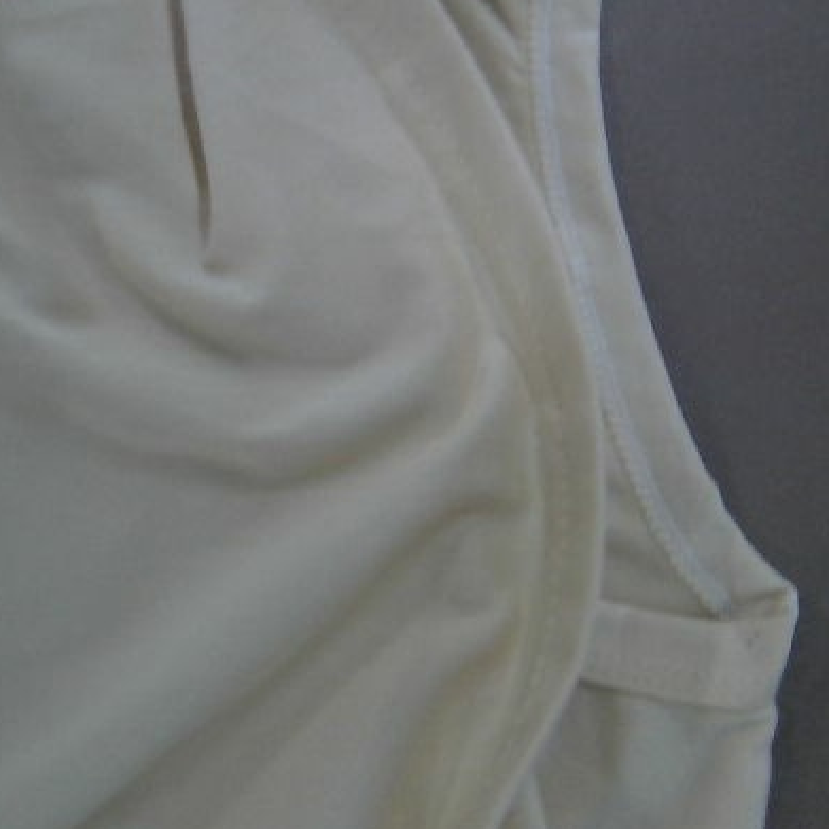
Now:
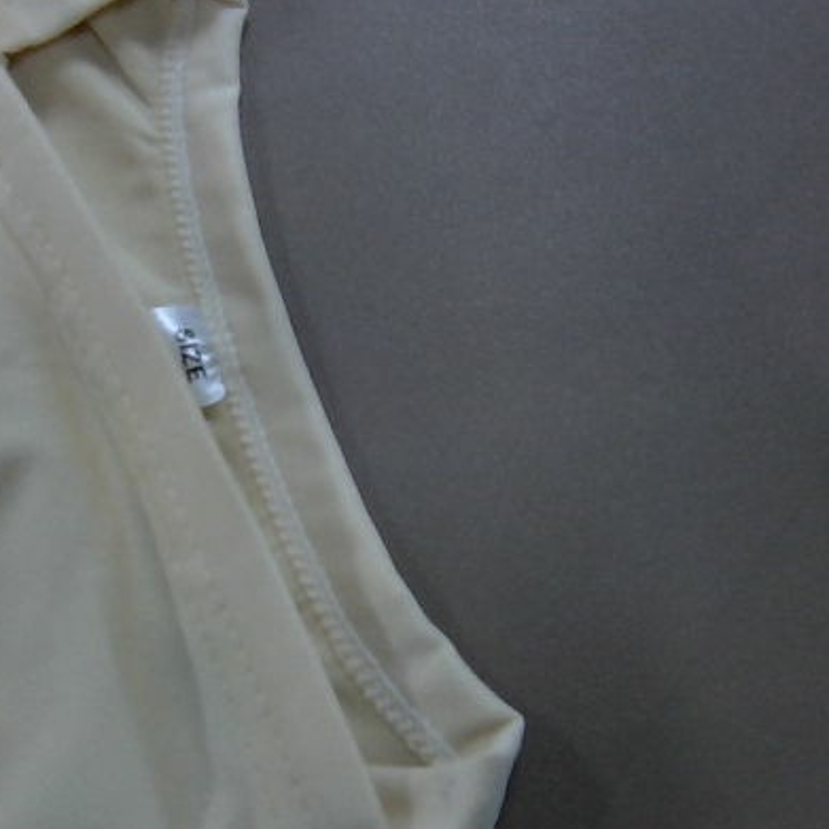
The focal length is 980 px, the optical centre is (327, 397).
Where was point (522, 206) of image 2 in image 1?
[825, 180]
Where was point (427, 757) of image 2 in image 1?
[716, 612]
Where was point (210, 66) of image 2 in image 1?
[577, 8]
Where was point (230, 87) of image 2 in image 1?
[592, 32]
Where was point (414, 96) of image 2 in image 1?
[745, 67]
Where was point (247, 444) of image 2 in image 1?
[591, 350]
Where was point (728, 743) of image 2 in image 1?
out of view
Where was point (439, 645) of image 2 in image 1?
[729, 522]
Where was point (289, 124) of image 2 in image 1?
[636, 73]
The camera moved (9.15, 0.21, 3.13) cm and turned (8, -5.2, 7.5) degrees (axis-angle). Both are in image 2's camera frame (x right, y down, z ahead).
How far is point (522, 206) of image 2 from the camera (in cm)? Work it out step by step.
In image 1: (825, 180)
Lens distortion: small
With the camera's turn undone = (825, 180) rotated by (-8, 5.2, -7.5) degrees = (902, 243)
Disparity in x = 902 − 522 = 380 px
Pixels from centre = 902 − 327 = 575 px
Depth = (focal length × move right − pixels from centre × move ahead) ÷ disparity = (980 × 9.15 − 575 × 3.13) ÷ 380 = (8967 − 1799.75) ÷ 380 = 7167.25 ÷ 380 = 18.9 cm
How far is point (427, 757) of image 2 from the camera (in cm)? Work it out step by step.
In image 1: (716, 612)
Lens distortion: small
With the camera's turn undone = (716, 612) rotated by (-8, 5.2, -7.5) degrees = (878, 709)
Disparity in x = 878 − 427 = 451 px
Pixels from centre = 878 − 327 = 551 px
Depth = (focal length × move right − pixels from centre × move ahead) ÷ disparity = (980 × 9.15 − 551 × 3.13) ÷ 451 = (8967 − 1724.63) ÷ 451 = 7242.37 ÷ 451 = 16.1 cm
